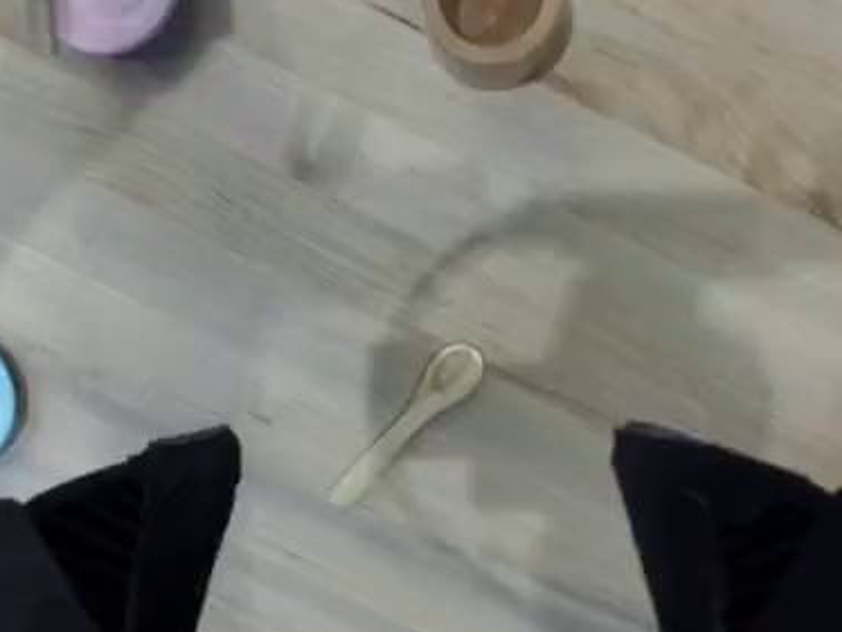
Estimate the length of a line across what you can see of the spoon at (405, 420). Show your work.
Real size ≈ 11.2 cm
Edges: (329, 497), (477, 349)
Size in pixels = √((477 − 329)² + (497 − 349)²) = 209 px
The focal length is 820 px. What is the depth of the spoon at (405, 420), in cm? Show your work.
Depth = focal length × real size ÷ size in pixels = 820 × 11.2 ÷ 209 = 43.9 cm
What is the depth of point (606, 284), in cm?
40.7
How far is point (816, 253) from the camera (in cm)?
39.5
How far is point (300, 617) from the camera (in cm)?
45.4
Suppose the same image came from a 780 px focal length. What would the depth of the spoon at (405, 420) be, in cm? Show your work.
Depth = focal length × real size ÷ size in pixels = 780 × 11.2 ÷ 209 = 41.8 cm
